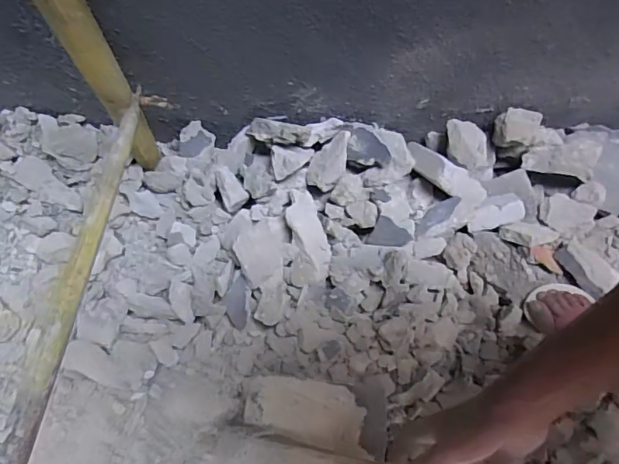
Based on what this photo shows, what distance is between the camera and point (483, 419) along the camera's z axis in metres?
0.401

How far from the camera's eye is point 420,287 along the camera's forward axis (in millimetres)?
807

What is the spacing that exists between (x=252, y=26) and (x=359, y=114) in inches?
11.10

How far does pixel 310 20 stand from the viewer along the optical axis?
0.670 metres

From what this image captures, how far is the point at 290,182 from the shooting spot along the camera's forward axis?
858 millimetres

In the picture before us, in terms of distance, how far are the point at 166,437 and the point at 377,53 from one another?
0.650m

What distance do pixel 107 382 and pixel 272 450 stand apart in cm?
32.2

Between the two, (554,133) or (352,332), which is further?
(554,133)

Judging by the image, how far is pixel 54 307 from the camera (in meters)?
0.396

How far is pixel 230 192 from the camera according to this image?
82.7 cm

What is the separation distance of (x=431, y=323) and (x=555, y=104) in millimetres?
481

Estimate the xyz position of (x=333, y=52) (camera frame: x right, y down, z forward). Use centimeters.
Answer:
(3.5, -26.5, 73.1)

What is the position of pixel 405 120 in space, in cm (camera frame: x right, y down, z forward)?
(17.9, -20.9, 92.8)

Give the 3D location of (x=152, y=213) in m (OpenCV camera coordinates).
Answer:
(-0.259, -0.030, 0.817)

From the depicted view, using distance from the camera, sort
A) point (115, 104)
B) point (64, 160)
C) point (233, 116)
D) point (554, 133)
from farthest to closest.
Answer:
point (554, 133) → point (233, 116) → point (64, 160) → point (115, 104)

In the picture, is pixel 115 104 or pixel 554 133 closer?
pixel 115 104

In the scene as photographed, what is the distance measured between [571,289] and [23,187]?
2.934 ft

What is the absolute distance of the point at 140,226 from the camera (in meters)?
0.826

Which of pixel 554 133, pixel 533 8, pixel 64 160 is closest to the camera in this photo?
pixel 533 8

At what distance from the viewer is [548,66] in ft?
2.682

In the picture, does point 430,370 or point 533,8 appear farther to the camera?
point 430,370

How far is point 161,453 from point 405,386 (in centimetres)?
38.1

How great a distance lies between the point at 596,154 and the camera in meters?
0.899
